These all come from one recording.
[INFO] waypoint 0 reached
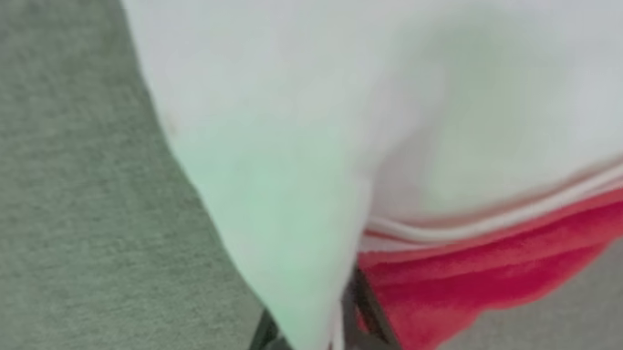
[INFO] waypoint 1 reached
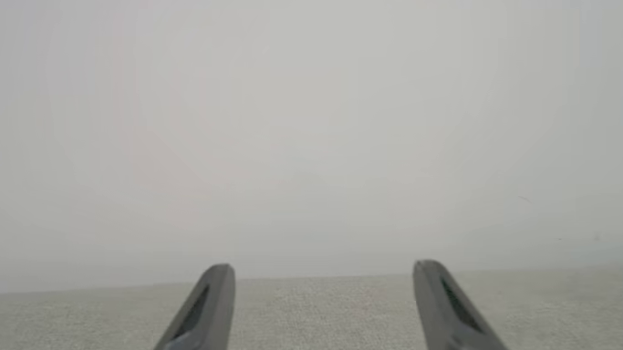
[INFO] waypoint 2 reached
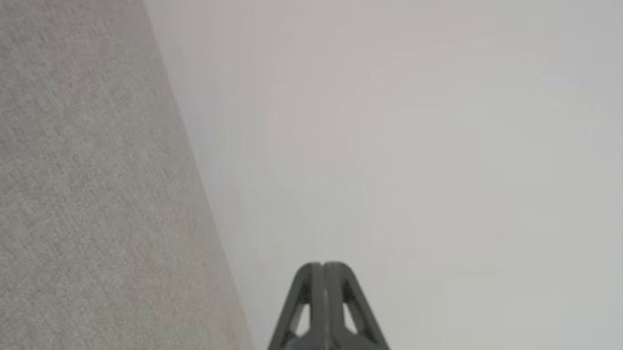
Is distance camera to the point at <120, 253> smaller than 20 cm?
No.
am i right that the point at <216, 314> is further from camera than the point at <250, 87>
No.
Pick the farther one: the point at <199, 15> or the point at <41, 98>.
The point at <199, 15>.
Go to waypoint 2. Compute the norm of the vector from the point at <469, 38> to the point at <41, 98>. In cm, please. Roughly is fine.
~43 cm.
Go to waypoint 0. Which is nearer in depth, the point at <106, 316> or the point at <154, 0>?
The point at <154, 0>.
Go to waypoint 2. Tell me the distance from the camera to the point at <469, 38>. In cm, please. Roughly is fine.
~50 cm.
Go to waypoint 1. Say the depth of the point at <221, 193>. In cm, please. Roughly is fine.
~51 cm.
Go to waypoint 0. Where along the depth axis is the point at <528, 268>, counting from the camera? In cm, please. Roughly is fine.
~10 cm.
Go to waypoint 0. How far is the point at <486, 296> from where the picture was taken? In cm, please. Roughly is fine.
~10 cm.
